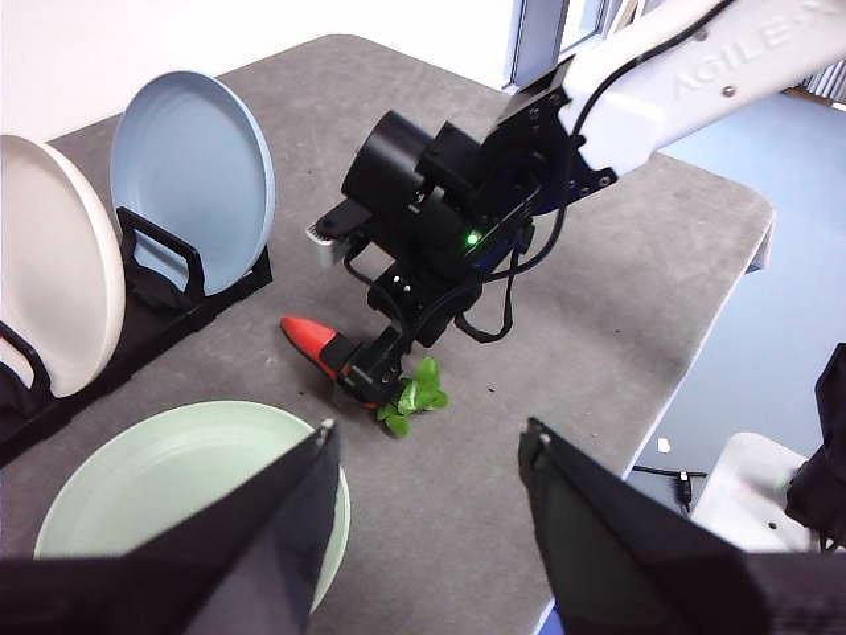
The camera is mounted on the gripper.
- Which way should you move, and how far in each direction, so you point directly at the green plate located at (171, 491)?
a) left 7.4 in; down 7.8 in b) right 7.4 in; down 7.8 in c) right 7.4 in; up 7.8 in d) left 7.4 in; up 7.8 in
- a
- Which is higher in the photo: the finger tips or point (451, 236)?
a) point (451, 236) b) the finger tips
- a
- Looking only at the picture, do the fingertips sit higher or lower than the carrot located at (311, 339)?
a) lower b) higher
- a
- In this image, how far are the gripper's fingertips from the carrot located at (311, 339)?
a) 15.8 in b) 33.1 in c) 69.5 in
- a
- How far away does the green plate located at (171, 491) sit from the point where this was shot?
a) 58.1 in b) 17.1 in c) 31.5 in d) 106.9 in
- b
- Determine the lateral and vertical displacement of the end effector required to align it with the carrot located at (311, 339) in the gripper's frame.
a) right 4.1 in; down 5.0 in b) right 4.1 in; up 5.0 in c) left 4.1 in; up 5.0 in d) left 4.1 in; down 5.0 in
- d
